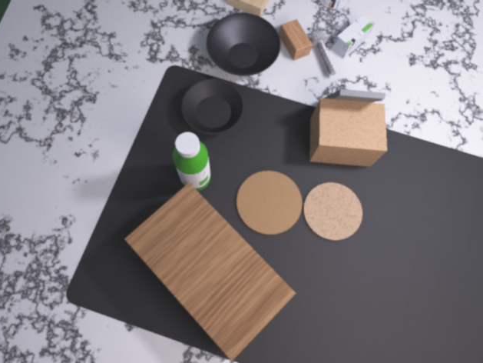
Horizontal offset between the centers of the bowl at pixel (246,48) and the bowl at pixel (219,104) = 5.0 in
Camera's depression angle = 72 deg
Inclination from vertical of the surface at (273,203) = 90 deg
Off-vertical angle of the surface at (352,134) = 90 deg
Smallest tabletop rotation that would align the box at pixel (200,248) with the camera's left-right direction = 46 deg
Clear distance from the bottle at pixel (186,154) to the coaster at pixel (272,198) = 2.0 in
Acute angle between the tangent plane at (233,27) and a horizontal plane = 41 deg
